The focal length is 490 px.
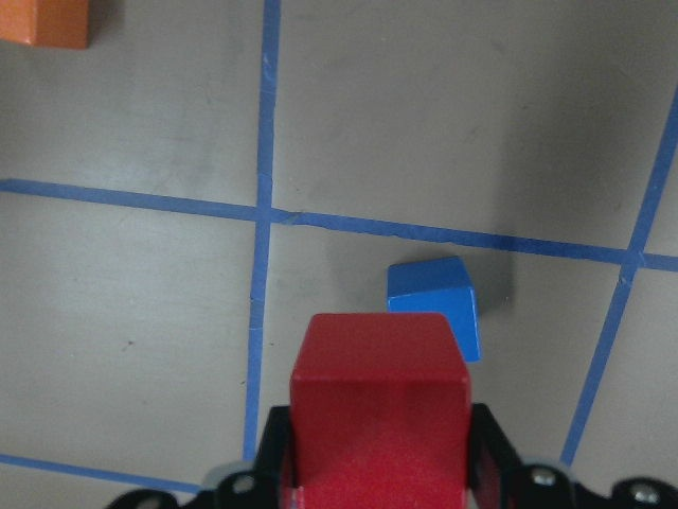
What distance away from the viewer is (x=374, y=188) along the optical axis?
1.018ft

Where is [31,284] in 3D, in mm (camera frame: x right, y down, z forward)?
(-224, 22, 354)

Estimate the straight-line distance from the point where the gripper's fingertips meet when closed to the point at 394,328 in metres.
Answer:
0.034

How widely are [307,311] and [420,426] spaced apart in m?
0.214

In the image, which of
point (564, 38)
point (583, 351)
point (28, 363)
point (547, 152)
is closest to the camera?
point (564, 38)

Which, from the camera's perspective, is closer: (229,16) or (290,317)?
(229,16)

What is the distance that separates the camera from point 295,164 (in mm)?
310

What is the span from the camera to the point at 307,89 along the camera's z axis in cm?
29.4

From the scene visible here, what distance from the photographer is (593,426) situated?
35.4 centimetres

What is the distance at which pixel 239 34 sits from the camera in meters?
0.287

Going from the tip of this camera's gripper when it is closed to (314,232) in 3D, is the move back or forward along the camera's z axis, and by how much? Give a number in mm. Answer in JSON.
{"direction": "forward", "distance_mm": 163}

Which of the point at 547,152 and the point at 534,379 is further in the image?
the point at 534,379

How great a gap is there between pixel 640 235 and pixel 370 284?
172 millimetres

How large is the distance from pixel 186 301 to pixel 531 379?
0.248 metres

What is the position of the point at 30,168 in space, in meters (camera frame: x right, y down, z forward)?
(-0.206, -0.057, 0.325)

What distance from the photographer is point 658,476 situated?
0.364m

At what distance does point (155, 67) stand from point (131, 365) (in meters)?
0.214

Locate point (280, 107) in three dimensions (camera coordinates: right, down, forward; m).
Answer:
(-0.037, -0.089, 0.299)

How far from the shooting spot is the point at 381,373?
0.134 meters

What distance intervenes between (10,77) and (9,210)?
0.289 feet

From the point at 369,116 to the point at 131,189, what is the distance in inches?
6.38

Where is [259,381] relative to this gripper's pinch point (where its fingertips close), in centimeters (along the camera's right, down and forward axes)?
(-7.3, 3.6, 20.5)

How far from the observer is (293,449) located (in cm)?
13.8

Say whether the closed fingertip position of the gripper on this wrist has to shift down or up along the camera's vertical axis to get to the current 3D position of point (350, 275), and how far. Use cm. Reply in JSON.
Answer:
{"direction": "up", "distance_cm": 4.4}

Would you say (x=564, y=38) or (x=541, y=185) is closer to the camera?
(x=564, y=38)

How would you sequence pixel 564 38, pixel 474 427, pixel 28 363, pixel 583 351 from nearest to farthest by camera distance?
pixel 474 427, pixel 564 38, pixel 583 351, pixel 28 363

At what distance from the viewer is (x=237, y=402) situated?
373 millimetres
